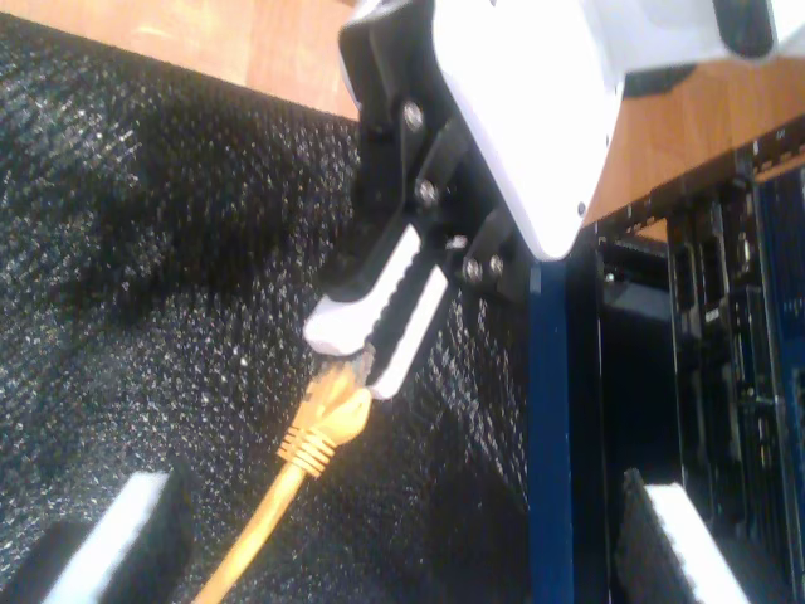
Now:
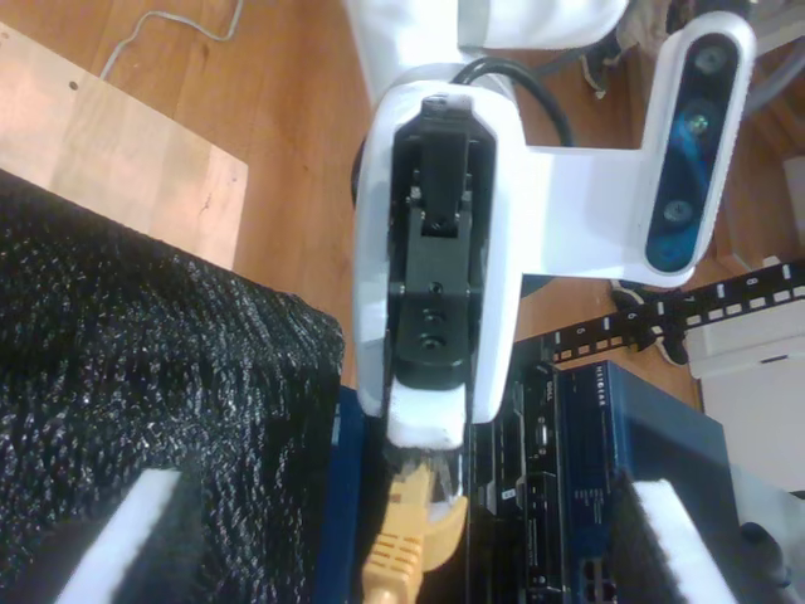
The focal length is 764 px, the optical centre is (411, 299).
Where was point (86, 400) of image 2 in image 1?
[300, 264]
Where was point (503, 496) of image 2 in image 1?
[707, 318]
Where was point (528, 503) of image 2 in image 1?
[732, 321]
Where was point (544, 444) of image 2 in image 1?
[746, 261]
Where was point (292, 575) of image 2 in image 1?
[506, 408]
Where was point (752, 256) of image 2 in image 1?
out of view
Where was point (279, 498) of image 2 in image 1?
[484, 341]
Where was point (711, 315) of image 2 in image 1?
out of view
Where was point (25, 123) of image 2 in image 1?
[217, 32]
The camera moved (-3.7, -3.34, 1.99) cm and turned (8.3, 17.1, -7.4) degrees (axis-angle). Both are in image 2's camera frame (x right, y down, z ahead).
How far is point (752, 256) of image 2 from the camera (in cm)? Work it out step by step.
Match in image 1: out of view, so can't triangulate
Estimated depth ≈ 337.3 cm
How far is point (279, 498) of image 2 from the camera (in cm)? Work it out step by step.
Match in image 1: (484, 341)
Lens distortion: small
With the camera's turn undone = (484, 341) rotated by (-8.3, -17.1, 7.4) degrees = (239, 450)
Disparity in y = 450 − 498 = -48 px
Pixels from centre = 450 − 299 = 151 px
Depth = (focal length × move down − pixels from centre × move ahead) ÷ disparity = (764 × (-3.34) − 151 × 1.99) ÷ (-48) = (-2551.76 − 300.49) ÷ (-48) = -2852.25 ÷ (-48) = 59.4 cm
